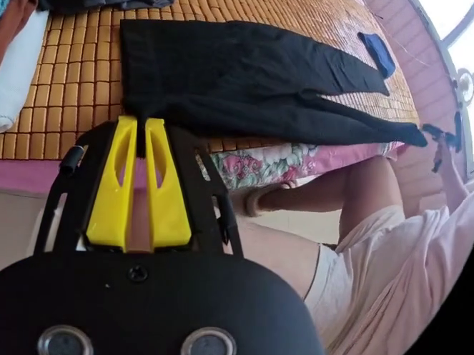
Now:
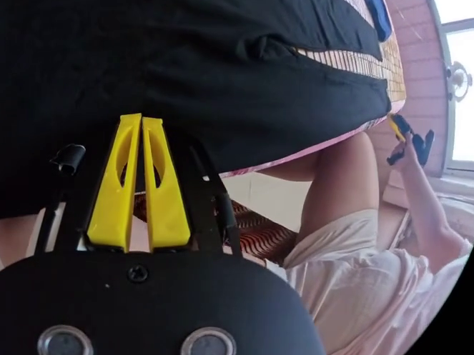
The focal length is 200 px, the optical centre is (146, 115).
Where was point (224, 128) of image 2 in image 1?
[282, 140]
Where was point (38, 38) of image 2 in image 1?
[181, 81]
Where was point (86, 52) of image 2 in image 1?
[209, 92]
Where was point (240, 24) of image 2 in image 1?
[284, 81]
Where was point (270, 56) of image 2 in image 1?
[302, 99]
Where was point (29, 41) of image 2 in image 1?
[176, 82]
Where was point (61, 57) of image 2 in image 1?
[196, 93]
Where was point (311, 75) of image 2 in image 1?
[330, 111]
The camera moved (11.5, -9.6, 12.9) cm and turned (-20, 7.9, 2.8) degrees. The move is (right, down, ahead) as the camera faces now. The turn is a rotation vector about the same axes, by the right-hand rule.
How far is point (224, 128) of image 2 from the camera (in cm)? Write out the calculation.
Same point in image 1: (282, 140)
Lens distortion: too large to triangulate
Depth: about 21.2 cm
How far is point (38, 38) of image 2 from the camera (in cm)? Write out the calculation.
Same point in image 1: (181, 81)
Lens distortion: too large to triangulate
Depth: about 17.2 cm
